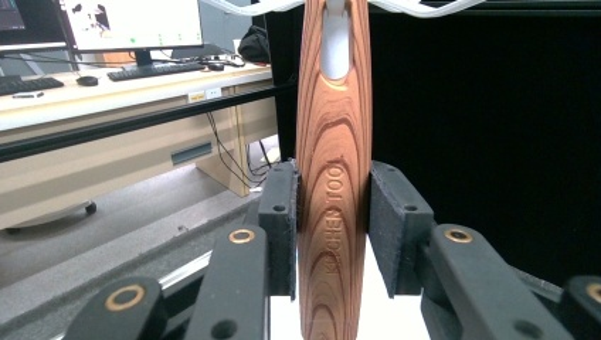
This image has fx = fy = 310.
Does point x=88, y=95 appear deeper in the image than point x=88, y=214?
Nope
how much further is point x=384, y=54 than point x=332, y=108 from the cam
It's 100.4 centimeters farther away.
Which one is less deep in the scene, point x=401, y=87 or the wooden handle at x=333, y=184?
The wooden handle at x=333, y=184.
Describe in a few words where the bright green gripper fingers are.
The gripper fingers are dark grey, not green; they're on either side of the handle.
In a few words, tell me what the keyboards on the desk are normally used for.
Typing on a computer
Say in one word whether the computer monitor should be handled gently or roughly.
Gently
